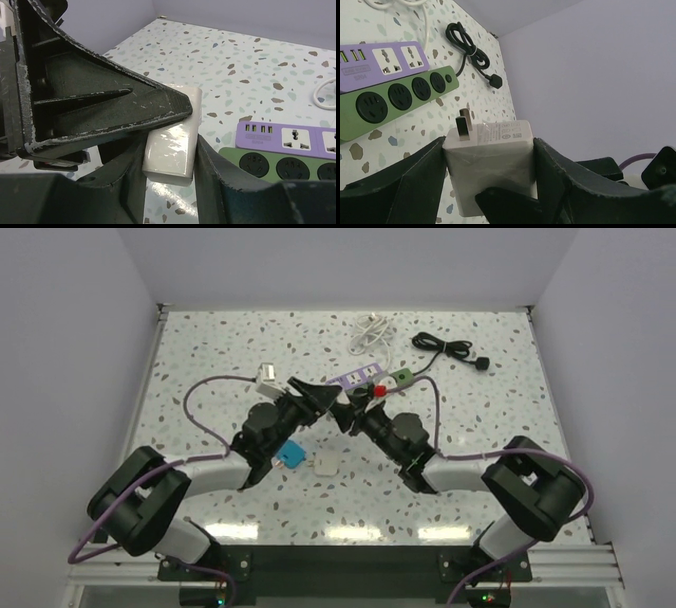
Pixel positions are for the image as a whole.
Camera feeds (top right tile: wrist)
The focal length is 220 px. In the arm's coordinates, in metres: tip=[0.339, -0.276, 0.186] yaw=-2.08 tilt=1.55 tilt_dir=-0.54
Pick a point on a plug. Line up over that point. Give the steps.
Plug: at (493, 160)
Going straight down, the gripper lands at: (490, 142)
Error right in the image ≈ -0.009 m
Error up in the image ≈ -0.020 m
Image right, in the arm's axes = (cos(yaw), sin(yaw)) = (cos(-2.08), sin(-2.08)) = (-0.487, -0.873)
Image up, in the arm's axes = (-sin(yaw), cos(yaw)) = (0.873, -0.487)
Move = error right * image right + error up * image up = -0.009 * (-0.487, -0.873) + (-0.020) * (0.873, -0.487) = (-0.013, 0.018) m
Target = tip + move = (0.339, -0.276) + (-0.013, 0.018) = (0.326, -0.258) m
Distance to move = sqrt((-0.013)^2 + 0.018^2) = 0.022 m
Lined up before moving (within 0.02 m)? 0.022 >= 0.02, so no
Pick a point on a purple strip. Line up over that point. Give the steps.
Purple strip: at (371, 63)
Going straight down, the gripper lands at: (490, 142)
Error right in the image ≈ -0.041 m
Error up in the image ≈ 0.124 m
Image right, in the arm's axes = (cos(yaw), sin(yaw)) = (cos(-2.08), sin(-2.08)) = (-0.487, -0.873)
Image up, in the arm's axes = (-sin(yaw), cos(yaw)) = (0.873, -0.487)
Move = error right * image right + error up * image up = -0.041 * (-0.487, -0.873) + 0.124 * (0.873, -0.487) = (0.128, -0.025) m
Target = tip + move = (0.339, -0.276) + (0.128, -0.025) = (0.467, -0.301) m
Distance to move = sqrt(0.128^2 + (-0.025)^2) = 0.130 m
Lined up before moving (within 0.02 m)? 0.130 >= 0.02, so no
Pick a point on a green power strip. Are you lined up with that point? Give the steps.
Green power strip: at (387, 102)
Going straight down, the gripper lands at: (490, 142)
Error right in the image ≈ -0.002 m
Error up in the image ≈ 0.095 m
Image right, in the arm's axes = (cos(yaw), sin(yaw)) = (cos(-2.08), sin(-2.08)) = (-0.487, -0.873)
Image up, in the arm's axes = (-sin(yaw), cos(yaw)) = (0.873, -0.487)
Move = error right * image right + error up * image up = -0.002 * (-0.487, -0.873) + 0.095 * (0.873, -0.487) = (0.084, -0.045) m
Target = tip + move = (0.339, -0.276) + (0.084, -0.045) = (0.423, -0.321) m
Distance to move = sqrt(0.084^2 + (-0.045)^2) = 0.095 m
Lined up (within 0.02 m)? 0.095 >= 0.02, so no
